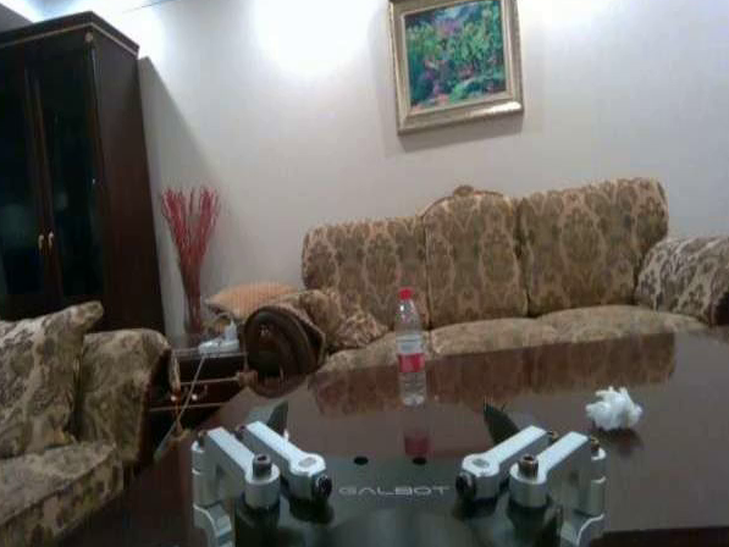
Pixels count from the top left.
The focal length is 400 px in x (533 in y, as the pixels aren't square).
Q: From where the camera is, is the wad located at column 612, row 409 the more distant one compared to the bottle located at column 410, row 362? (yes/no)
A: no
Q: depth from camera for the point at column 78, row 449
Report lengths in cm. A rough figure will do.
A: 110
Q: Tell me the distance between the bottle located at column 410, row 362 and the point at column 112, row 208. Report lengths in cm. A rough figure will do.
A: 229
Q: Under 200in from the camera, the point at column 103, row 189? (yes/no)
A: yes
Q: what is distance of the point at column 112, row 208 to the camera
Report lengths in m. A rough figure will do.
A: 2.42
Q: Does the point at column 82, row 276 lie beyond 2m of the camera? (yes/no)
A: yes
